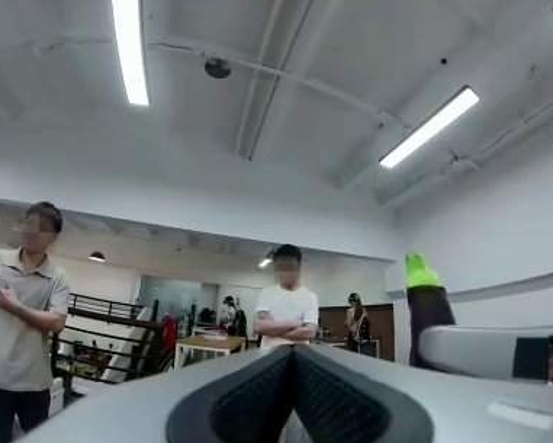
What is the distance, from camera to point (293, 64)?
6.580 feet

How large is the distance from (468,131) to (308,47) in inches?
92.11

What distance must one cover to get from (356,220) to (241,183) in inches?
79.88

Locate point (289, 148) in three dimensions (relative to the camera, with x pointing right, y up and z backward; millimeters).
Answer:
(195, 1147, -3385)

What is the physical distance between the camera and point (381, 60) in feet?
6.345

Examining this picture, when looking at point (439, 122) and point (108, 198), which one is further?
point (108, 198)

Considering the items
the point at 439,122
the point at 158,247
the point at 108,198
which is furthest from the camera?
the point at 158,247

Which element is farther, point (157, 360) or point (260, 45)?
point (157, 360)

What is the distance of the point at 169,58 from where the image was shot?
7.047 feet

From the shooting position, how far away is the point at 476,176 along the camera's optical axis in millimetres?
2568

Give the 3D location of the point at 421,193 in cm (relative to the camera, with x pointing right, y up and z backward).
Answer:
(262.1, 54.5, -350.3)

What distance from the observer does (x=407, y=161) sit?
121.65 inches

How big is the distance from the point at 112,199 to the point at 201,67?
2009 millimetres

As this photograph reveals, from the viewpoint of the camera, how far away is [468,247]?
253.9cm

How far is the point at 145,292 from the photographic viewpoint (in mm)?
5426

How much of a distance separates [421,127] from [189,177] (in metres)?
2.949

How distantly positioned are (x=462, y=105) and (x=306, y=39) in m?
1.551

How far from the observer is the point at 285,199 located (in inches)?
133.68

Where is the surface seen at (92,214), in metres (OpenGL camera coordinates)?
(-2.443, 0.137, -2.482)

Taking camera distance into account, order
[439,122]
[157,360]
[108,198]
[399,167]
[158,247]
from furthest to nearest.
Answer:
[158,247]
[399,167]
[108,198]
[157,360]
[439,122]

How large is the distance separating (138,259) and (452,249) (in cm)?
721.8

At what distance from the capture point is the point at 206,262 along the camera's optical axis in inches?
223.26

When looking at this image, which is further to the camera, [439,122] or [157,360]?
[157,360]
